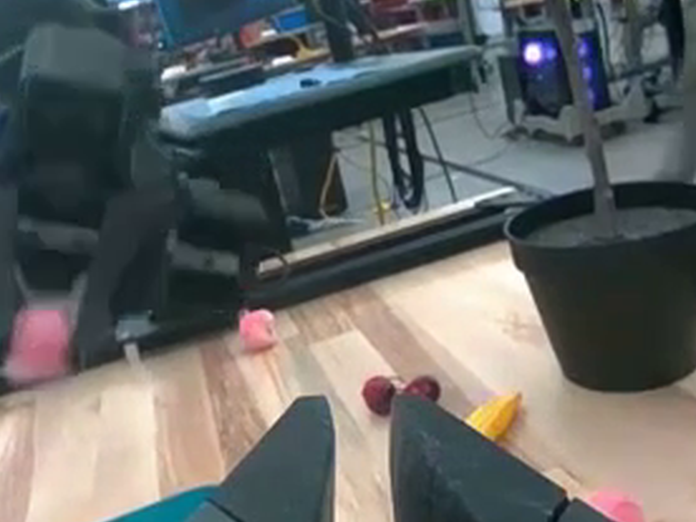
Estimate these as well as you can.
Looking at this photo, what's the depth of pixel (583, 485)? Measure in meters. Approximately 0.415 meters.
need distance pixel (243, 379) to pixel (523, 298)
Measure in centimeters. Approximately 22.9 centimeters.
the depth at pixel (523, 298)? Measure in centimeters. Approximately 65.7 centimeters.
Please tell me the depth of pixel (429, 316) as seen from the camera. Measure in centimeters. Approximately 66.6 centimeters.
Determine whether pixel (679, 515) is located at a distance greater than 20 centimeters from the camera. Yes.
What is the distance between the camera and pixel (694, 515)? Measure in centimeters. Approximately 37.6 centimeters.
